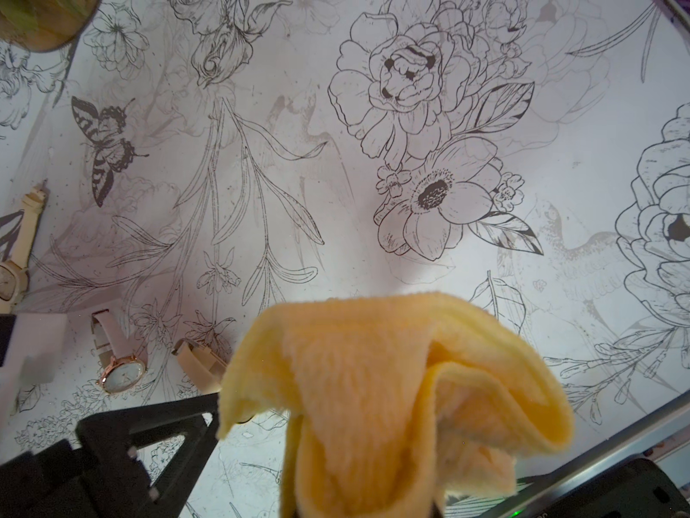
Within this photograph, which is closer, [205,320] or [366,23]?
[366,23]

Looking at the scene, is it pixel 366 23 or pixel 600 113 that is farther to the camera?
pixel 366 23

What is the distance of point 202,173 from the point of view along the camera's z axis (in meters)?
0.247

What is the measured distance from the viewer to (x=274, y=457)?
0.252 meters

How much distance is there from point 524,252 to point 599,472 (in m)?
0.149

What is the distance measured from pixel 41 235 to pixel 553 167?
43.8 cm

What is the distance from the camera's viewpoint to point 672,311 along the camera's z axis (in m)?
0.173

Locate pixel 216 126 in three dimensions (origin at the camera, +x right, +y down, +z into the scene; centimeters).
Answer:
(-10.3, -9.9, 24.1)

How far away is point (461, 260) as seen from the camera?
0.203 meters

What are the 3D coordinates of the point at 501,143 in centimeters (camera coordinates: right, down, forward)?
(10.7, -7.4, 19.0)

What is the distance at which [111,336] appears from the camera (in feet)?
0.845

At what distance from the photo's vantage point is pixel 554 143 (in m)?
0.182

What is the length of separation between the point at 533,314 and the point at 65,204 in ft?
1.323

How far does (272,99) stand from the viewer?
22.8 centimetres

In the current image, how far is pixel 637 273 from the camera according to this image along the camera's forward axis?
17.7cm

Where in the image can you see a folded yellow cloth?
(397, 395)

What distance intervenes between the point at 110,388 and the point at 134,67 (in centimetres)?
25.0

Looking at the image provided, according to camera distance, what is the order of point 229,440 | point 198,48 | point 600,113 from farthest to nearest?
point 229,440, point 198,48, point 600,113
